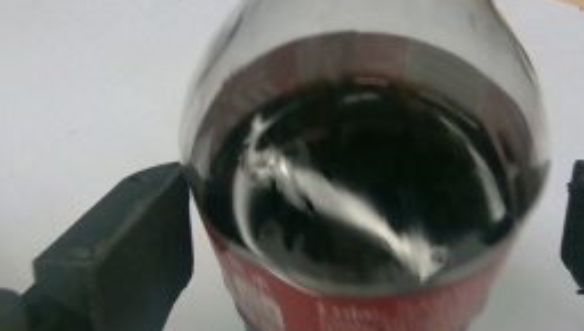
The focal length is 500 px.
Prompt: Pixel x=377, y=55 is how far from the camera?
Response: 6.6 centimetres

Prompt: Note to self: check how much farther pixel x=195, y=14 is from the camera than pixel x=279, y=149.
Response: 21.2 centimetres

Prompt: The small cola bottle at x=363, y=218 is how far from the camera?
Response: 6.7 centimetres

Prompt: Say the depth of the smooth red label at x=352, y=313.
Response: 7.0 centimetres

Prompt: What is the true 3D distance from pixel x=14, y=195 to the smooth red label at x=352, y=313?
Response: 18.7 centimetres

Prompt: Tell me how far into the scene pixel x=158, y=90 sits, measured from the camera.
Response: 24.5 centimetres

